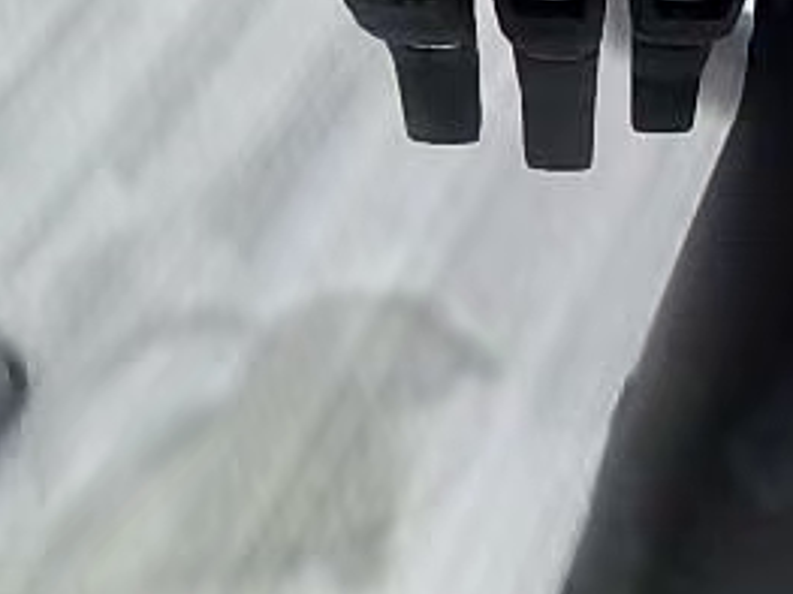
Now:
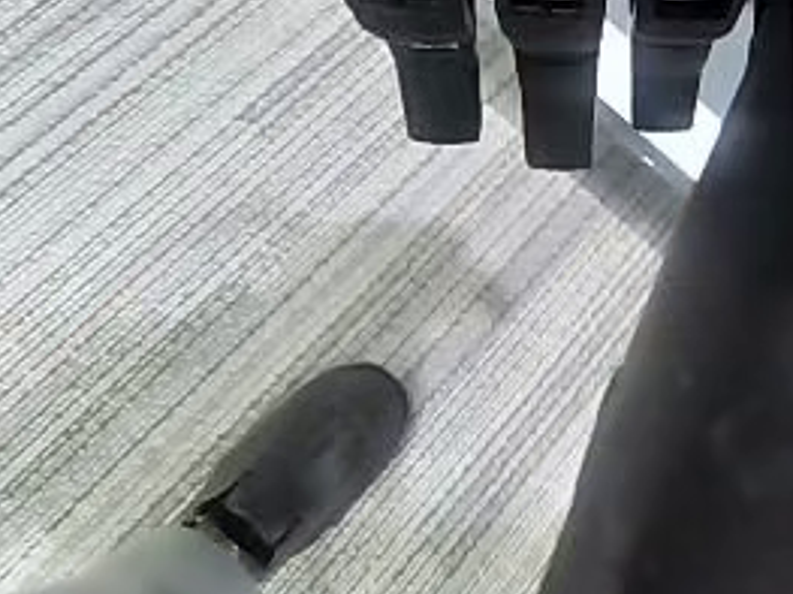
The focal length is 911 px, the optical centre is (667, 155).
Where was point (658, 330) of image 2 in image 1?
on the gripper
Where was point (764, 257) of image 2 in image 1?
on the gripper
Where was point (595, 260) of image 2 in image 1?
out of view
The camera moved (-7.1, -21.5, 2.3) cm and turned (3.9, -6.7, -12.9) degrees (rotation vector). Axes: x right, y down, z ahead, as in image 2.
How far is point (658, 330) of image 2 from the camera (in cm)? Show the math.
In image 1: it moves with the camera, so can't triangulate
Depth by eye ~ 7.4 cm
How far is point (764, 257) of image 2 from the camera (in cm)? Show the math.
In image 1: it moves with the camera, so can't triangulate
Depth by eye ~ 6.3 cm
